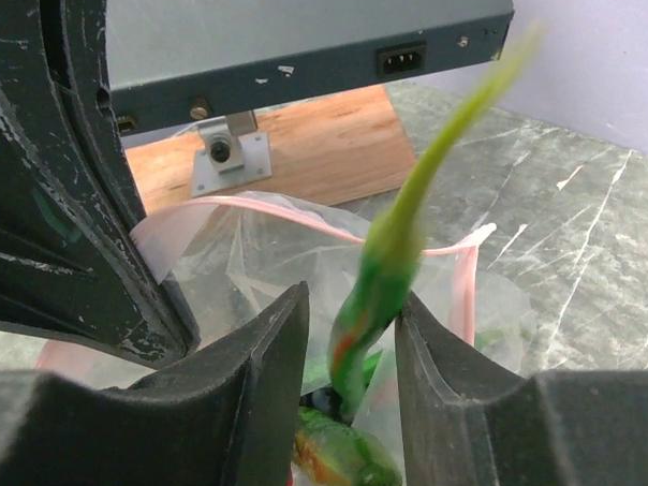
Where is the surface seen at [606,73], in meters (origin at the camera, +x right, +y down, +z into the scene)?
(0.292, -0.175, 0.451)

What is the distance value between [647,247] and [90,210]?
43.7 centimetres

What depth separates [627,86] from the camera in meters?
0.443

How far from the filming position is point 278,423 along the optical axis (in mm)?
100

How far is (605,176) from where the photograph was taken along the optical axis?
45.8cm

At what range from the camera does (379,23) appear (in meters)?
0.275

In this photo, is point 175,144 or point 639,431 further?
point 175,144

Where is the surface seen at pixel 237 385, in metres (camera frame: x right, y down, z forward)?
(-0.013, 0.023, 0.075)

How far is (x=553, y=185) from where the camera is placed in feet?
1.532

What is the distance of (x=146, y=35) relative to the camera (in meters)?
0.293

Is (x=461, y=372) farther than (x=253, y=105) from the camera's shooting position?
No

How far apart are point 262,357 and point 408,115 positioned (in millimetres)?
573

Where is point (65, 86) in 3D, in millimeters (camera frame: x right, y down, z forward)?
(-66, -40, 125)

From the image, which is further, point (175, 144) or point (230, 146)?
point (175, 144)

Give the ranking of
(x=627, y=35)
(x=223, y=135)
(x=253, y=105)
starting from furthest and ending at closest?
(x=223, y=135)
(x=627, y=35)
(x=253, y=105)

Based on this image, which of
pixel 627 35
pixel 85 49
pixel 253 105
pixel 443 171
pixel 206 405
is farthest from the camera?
pixel 443 171

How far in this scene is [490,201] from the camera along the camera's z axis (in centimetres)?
47.4

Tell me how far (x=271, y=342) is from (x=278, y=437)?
0.84 inches

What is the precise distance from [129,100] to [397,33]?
6.46 inches

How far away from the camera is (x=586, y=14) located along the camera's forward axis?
431mm

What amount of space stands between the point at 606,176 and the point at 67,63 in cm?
49.3

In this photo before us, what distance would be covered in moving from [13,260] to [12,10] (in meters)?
0.063

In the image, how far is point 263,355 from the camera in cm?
9.0
